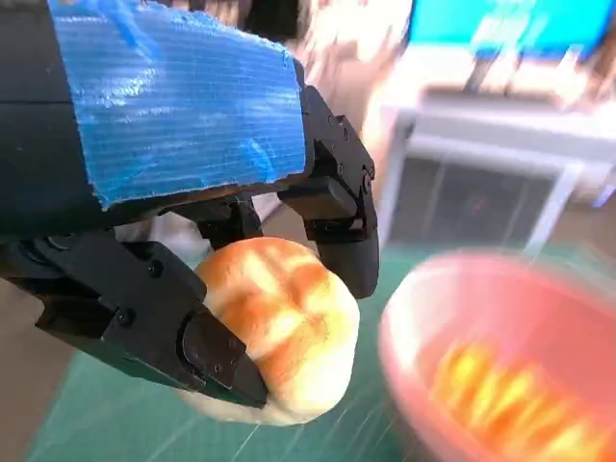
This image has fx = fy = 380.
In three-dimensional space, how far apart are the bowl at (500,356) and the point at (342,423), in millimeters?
About 136 mm.
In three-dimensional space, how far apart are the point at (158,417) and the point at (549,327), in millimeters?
About 299 mm.
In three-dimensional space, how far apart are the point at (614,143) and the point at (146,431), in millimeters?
About 1012 mm.
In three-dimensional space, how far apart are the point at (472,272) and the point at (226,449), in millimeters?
About 223 mm.
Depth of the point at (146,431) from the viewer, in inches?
About 10.3 in.
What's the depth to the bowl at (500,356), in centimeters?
About 29.6 cm.
